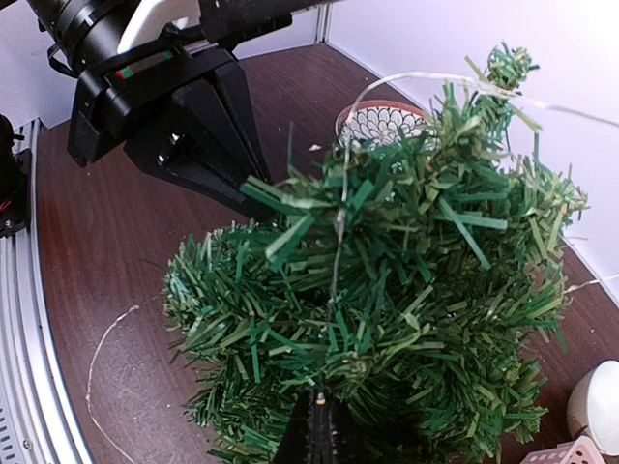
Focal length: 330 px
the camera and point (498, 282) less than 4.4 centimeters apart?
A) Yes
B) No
B
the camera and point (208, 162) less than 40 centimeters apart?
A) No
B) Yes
B
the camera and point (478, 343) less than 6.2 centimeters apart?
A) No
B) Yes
A
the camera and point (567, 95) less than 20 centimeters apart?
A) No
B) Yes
A
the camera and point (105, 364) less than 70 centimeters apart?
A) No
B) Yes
B
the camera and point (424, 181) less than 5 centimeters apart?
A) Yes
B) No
B
